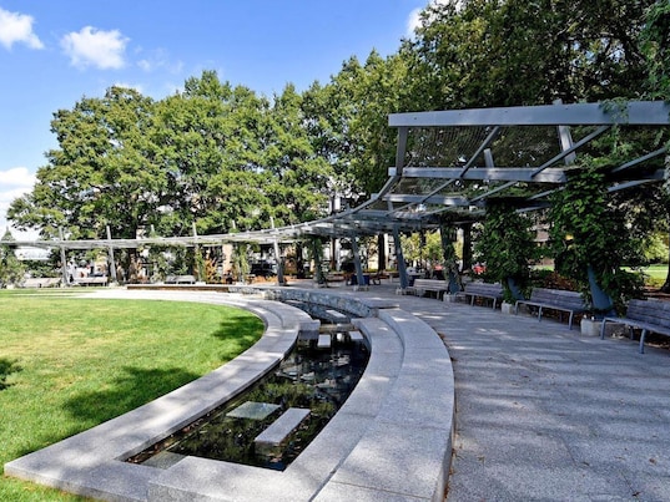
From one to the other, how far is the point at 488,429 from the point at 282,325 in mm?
6734

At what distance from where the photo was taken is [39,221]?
29.5m

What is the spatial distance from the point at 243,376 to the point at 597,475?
4.10 metres

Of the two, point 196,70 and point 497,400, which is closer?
point 497,400

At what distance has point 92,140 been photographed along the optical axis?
30035 millimetres

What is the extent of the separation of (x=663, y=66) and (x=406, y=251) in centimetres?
3178

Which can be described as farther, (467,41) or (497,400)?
(467,41)

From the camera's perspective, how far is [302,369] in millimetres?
6579

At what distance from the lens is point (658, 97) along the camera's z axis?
194 inches

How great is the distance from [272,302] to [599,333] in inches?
418

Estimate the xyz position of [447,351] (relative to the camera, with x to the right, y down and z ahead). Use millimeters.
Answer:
(1611, 1462, 5661)

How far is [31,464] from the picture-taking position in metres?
2.91

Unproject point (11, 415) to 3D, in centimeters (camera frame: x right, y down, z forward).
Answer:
(-362, 184, 403)

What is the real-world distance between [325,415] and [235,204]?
26580 mm

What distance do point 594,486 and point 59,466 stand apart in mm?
3874

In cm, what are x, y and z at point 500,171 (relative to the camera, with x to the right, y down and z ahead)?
(325, -158, 779)

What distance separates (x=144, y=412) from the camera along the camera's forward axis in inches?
158

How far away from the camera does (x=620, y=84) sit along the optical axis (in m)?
12.0

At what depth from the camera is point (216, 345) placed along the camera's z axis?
24.7 feet

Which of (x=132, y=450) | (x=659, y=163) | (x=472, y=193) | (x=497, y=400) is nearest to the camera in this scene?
(x=132, y=450)

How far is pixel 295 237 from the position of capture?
21.6 m

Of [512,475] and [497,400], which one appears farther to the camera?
[497,400]

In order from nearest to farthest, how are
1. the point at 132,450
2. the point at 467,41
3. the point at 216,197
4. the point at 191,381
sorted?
the point at 132,450
the point at 191,381
the point at 467,41
the point at 216,197
